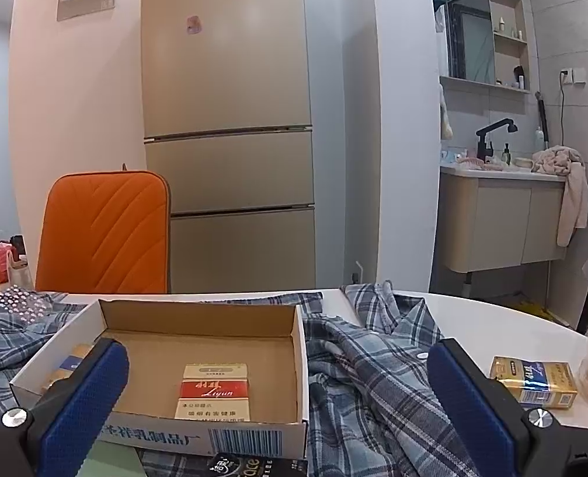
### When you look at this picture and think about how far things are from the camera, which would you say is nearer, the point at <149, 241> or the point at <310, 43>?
Depth-wise, of the point at <149, 241> and the point at <310, 43>, the nearer is the point at <149, 241>.

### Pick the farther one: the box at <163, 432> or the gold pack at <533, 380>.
Of the two, the box at <163, 432> and the gold pack at <533, 380>, the farther is the gold pack.

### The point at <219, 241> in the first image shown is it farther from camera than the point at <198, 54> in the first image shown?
yes

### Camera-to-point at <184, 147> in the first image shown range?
The point at <184, 147> in the first image shown lies at roughly 1040 millimetres from the camera.

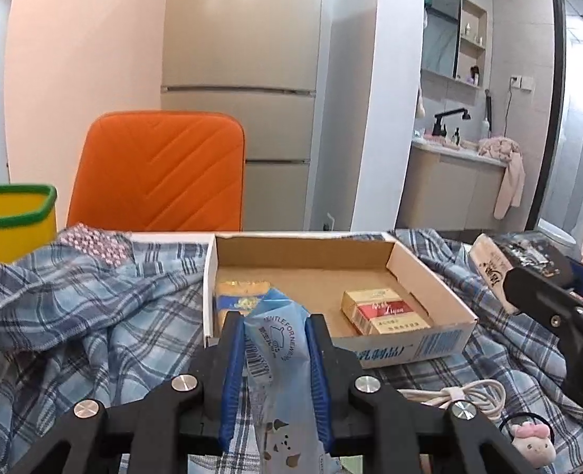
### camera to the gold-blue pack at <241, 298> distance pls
Along the camera's viewing axis, the gold-blue pack at <241, 298> is 294 millimetres out.

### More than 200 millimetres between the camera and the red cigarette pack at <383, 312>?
yes

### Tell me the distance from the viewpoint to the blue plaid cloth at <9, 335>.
In camera coordinates, the blue plaid cloth at <9, 335> has a depth of 148 millimetres.

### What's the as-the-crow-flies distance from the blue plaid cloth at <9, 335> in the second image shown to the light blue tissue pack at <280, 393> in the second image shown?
As the crow flies, the blue plaid cloth at <9, 335> in the second image shown to the light blue tissue pack at <280, 393> in the second image shown is 191 millimetres.

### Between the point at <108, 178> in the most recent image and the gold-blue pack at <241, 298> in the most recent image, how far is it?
Going straight from the gold-blue pack at <241, 298> in the most recent image to the point at <108, 178> in the most recent image covers 418 millimetres.

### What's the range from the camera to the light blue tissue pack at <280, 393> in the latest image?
The distance from the camera to the light blue tissue pack at <280, 393> in the latest image is 102 millimetres.

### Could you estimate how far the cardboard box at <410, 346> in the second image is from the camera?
In camera coordinates, the cardboard box at <410, 346> in the second image has a depth of 251 millimetres.

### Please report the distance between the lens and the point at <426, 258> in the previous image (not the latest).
The depth of the point at <426, 258> in the previous image (not the latest) is 1336 millimetres.

